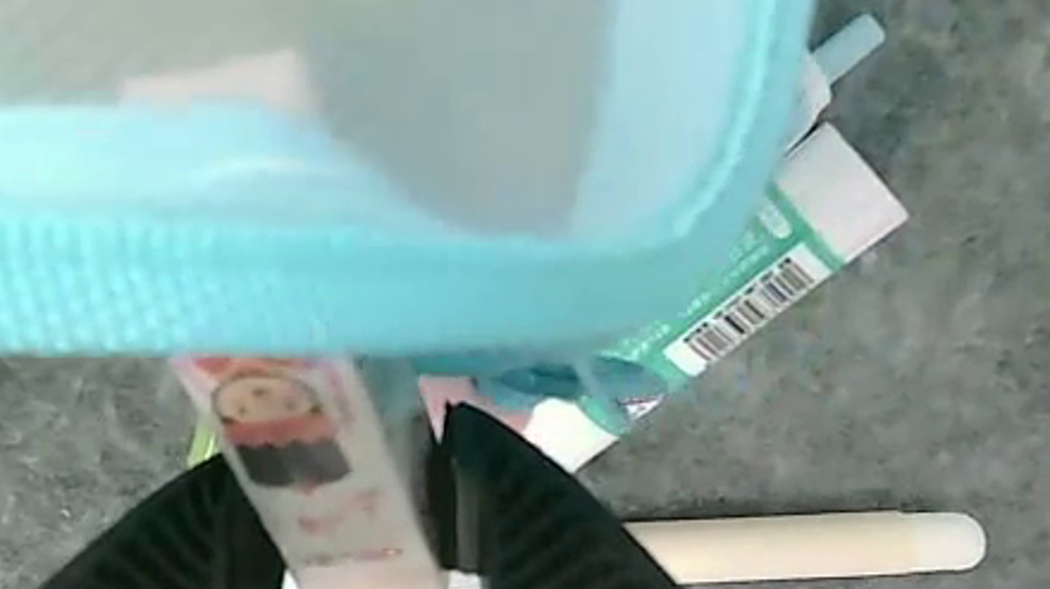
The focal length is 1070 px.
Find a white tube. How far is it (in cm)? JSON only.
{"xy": [779, 253], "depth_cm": 16.7}
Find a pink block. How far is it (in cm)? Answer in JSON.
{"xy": [304, 473], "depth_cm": 11.0}
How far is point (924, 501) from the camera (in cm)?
20.7
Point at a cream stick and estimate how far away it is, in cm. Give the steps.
Pixel: (803, 544)
Edge pixels: (805, 516), (808, 578)
Span in the image = √((808 - 805)² + (578 - 516)²) = 62 px
Physical span ≈ 1.3 cm
Depth = focal length · physical span / span in the image = 1070 · 1.3 / 62 = 22.4 cm
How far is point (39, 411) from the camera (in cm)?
20.4
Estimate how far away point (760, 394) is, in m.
0.198
